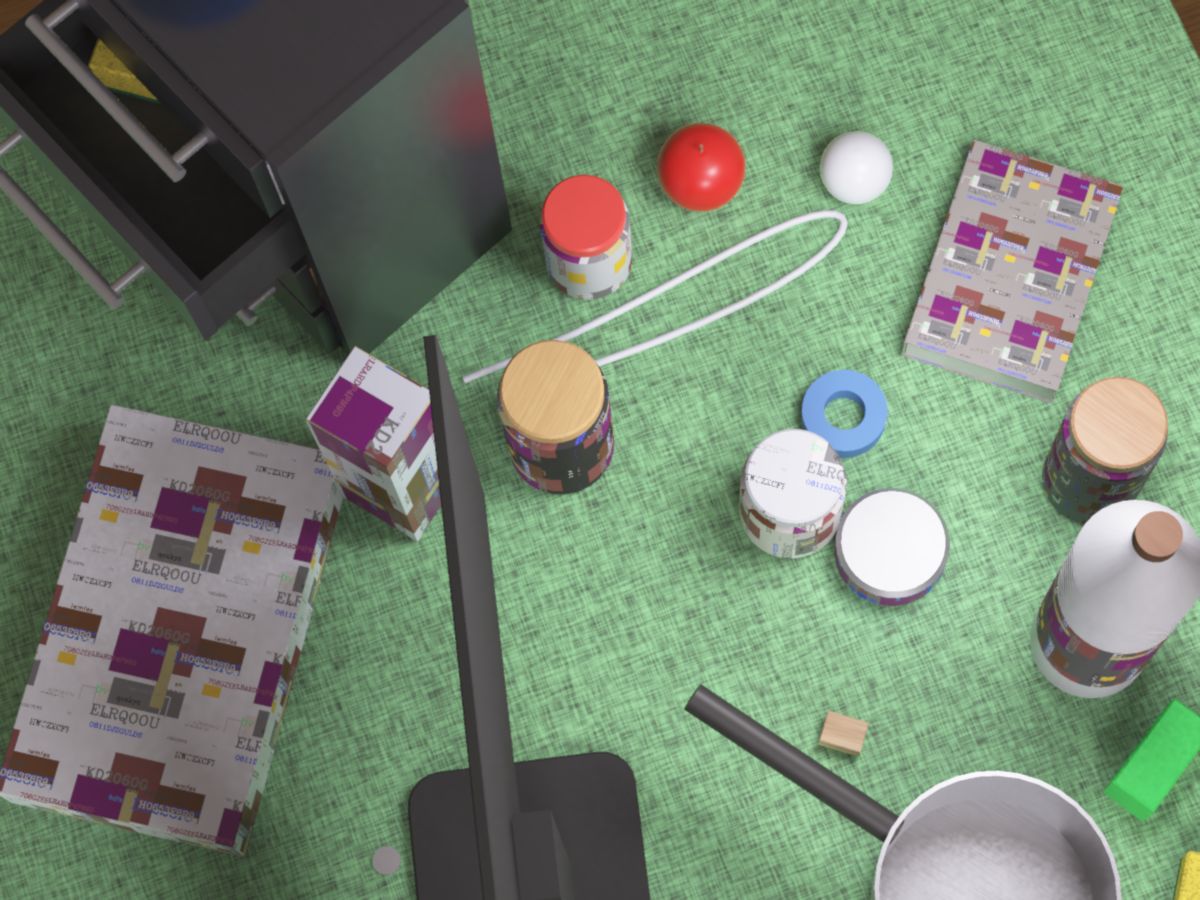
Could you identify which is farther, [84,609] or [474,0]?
[474,0]

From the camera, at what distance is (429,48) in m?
1.674

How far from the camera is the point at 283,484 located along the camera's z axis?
1.936m

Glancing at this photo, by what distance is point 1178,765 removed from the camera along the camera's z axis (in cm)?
185.3

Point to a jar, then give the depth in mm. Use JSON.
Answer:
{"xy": [586, 237], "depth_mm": 1930}

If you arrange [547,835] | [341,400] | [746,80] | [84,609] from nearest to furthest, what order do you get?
[547,835] → [341,400] → [84,609] → [746,80]

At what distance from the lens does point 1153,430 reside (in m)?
1.822

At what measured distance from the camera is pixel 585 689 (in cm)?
193.6

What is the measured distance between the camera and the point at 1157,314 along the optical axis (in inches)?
78.88

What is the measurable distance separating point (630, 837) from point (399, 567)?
273mm

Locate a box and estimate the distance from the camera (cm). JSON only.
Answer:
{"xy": [379, 442], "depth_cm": 178.6}

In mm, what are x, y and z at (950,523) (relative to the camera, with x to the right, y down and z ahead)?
(267, 56, 1962)

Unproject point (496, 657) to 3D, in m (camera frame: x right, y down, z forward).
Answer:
(-0.069, 0.138, 1.719)

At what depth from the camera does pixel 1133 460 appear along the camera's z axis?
1.816 meters

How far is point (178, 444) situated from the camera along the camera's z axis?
1.948 m

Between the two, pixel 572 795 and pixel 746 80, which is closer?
pixel 572 795

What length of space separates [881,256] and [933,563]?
10.30 inches

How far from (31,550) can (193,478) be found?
0.149 m

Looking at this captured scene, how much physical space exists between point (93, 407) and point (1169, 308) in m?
0.842
